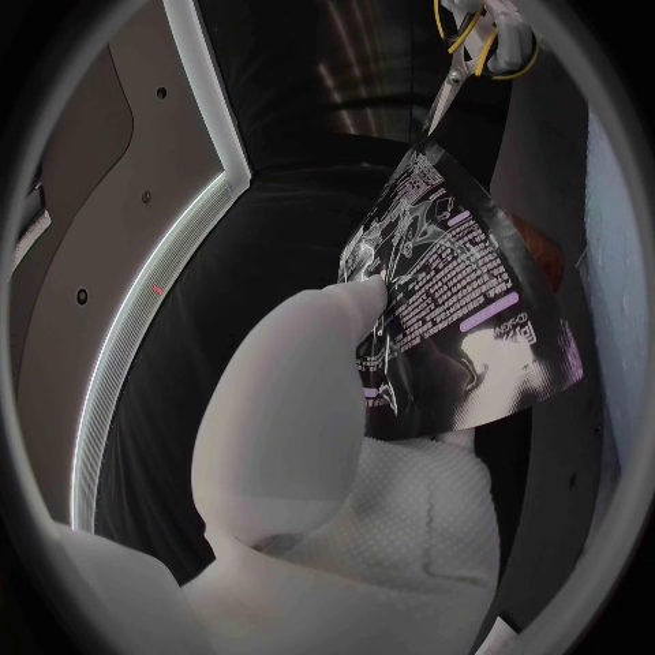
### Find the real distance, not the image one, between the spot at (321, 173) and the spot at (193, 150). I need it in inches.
About 34.3 in, straight-line.

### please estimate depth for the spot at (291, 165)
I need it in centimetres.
111.0 cm or so.

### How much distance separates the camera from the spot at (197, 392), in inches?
Somewhere near 25.2 in.

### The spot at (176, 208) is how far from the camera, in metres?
The depth is 0.849 m.

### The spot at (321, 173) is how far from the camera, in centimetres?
103.2 cm or so.

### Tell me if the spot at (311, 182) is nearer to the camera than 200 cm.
Yes.

